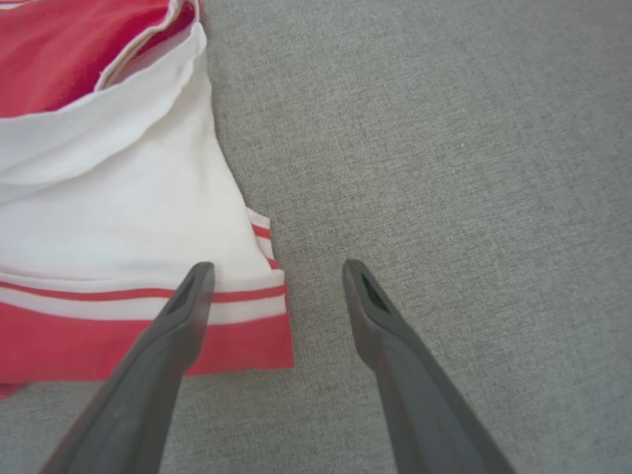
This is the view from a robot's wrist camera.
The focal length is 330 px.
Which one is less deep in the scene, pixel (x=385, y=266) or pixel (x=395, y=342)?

Pixel (x=395, y=342)

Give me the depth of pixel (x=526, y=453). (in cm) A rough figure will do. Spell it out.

Eleven centimetres

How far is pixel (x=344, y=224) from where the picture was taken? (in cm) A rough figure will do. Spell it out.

Thirteen centimetres

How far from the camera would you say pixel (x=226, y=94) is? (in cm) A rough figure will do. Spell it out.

Sixteen centimetres

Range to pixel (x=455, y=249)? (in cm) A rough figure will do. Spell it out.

Thirteen centimetres

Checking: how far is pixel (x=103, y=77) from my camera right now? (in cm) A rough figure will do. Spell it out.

Fourteen centimetres

